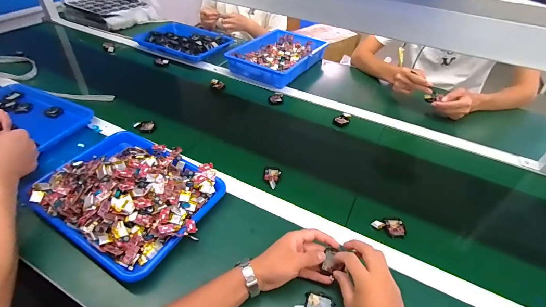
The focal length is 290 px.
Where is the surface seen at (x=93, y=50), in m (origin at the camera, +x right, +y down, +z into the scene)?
(-0.882, -0.504, 1.408)

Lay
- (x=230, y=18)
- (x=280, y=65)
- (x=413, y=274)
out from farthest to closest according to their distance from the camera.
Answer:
(x=230, y=18) → (x=280, y=65) → (x=413, y=274)

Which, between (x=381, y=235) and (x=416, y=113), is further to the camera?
(x=416, y=113)

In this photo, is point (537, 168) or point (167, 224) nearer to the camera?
point (167, 224)

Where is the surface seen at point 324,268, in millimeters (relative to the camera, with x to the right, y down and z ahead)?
(82, 186, 469)

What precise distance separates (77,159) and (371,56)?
3.046ft

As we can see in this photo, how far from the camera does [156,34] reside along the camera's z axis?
112.9 centimetres

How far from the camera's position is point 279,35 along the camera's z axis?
3.809 ft

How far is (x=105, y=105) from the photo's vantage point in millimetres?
853

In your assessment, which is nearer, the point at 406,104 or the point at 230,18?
the point at 406,104

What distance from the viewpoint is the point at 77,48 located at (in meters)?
1.359

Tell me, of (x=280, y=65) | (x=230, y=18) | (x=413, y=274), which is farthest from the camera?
(x=230, y=18)

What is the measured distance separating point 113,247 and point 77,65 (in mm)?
1297

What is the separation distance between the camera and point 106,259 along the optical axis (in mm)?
465

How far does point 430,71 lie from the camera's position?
3.448 feet

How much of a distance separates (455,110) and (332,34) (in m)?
1.939

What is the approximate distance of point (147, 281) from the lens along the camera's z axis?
0.471 metres

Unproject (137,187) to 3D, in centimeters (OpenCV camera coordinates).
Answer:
(-25.2, 6.4, 53.5)

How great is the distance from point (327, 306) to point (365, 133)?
49.0cm

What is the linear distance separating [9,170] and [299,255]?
517 mm

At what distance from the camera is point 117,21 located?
1.198 metres

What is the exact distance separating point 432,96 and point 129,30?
1252 mm

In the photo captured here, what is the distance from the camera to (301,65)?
951 mm
